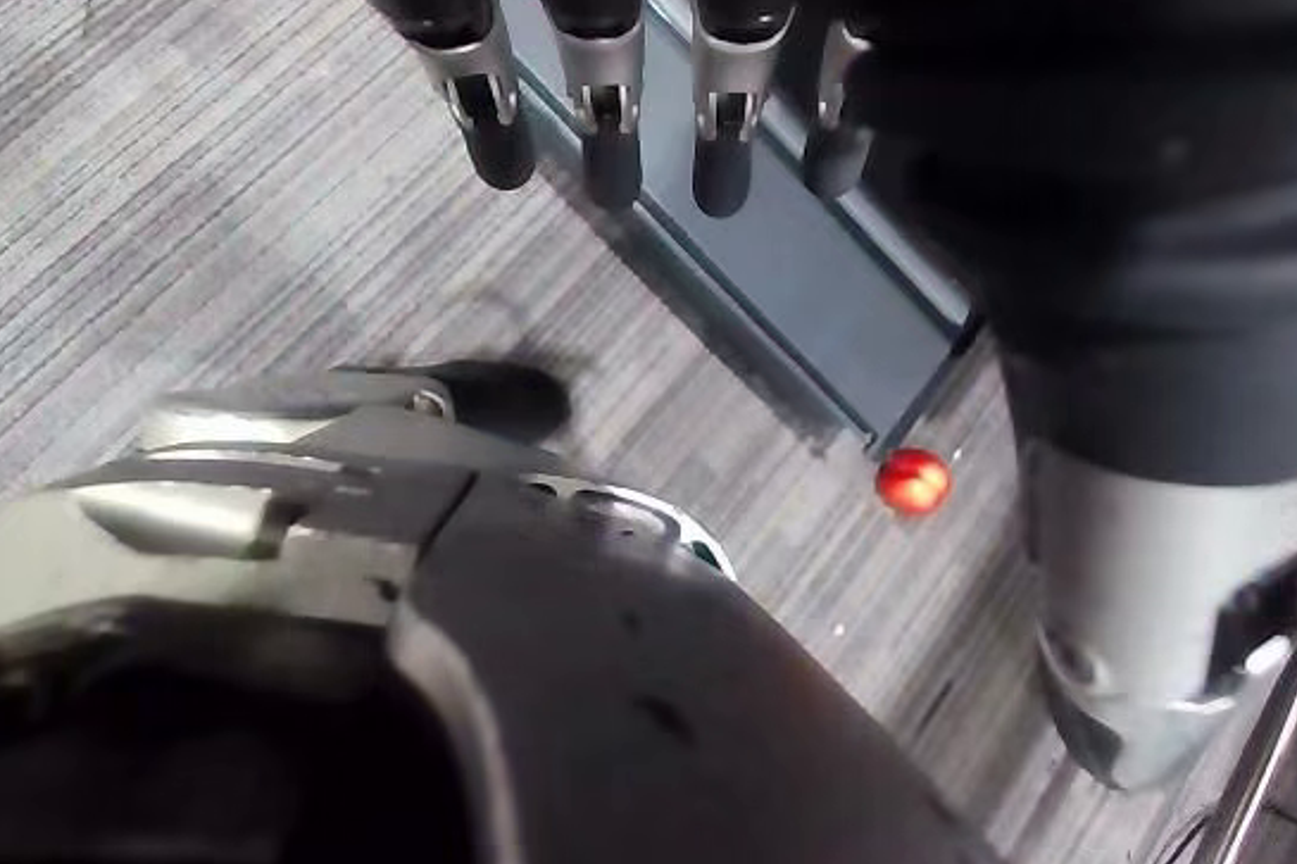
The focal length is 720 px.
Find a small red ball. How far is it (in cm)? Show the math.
Position in the image: (912, 479)
Opposite edges: (876, 480), (950, 480)
Apparent size = 950 - 876 = 74 px
Real size: about 5.0 cm
Distance from the camera = focal length * real size / apparent size = 720 * 5.0 / 74 = 48.6 cm
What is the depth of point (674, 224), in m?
0.379
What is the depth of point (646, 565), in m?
0.120
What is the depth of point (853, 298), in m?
0.408
